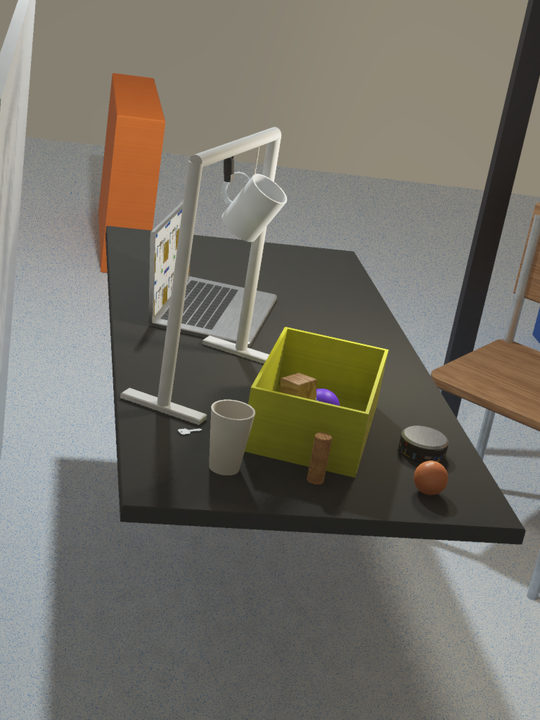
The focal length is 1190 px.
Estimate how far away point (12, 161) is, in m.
2.140
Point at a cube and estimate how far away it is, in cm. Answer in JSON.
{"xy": [299, 386], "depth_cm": 200.4}
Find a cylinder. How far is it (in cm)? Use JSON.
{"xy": [319, 458], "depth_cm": 194.4}
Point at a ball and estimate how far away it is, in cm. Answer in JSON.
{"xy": [430, 477], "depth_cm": 196.0}
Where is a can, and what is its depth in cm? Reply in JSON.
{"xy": [423, 444], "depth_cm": 208.4}
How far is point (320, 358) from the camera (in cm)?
226.2
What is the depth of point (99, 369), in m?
3.782
